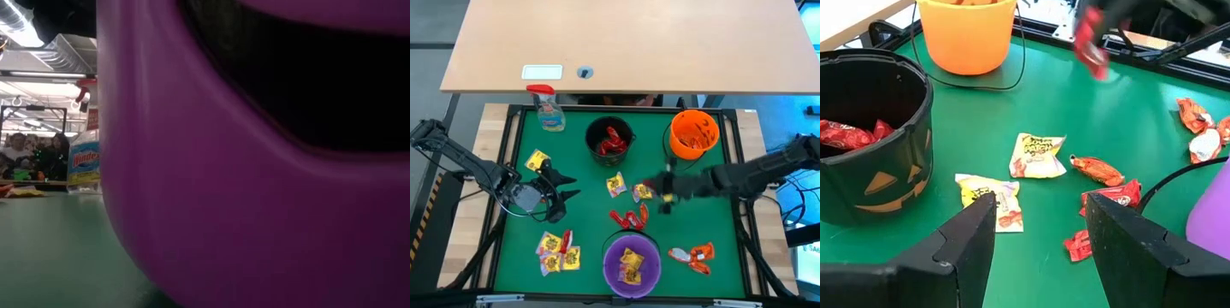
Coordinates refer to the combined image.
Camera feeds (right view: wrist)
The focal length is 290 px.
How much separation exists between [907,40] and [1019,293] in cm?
54.3

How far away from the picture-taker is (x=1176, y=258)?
6.2 centimetres

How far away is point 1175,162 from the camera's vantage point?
0.441 m

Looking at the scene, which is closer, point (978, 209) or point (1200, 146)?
point (978, 209)

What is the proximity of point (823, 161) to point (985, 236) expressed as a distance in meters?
0.181

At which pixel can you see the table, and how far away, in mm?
[1129, 103], 531 mm

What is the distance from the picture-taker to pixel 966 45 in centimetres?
47.0

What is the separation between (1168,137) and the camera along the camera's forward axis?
48.0 cm

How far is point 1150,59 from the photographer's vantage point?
60.8 centimetres

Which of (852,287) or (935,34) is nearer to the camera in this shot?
(852,287)

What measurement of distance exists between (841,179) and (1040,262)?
209 mm

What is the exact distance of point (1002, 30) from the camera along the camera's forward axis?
19.07 inches

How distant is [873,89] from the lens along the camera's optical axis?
1.128ft

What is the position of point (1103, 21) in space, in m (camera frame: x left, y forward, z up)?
(-0.068, 0.259, 0.115)

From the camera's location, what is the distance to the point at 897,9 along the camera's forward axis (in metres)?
0.683

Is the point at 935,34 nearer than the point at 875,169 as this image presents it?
No

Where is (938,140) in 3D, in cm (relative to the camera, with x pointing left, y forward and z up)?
(12.6, 41.7, 2.0)

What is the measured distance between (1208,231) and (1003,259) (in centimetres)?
20.3
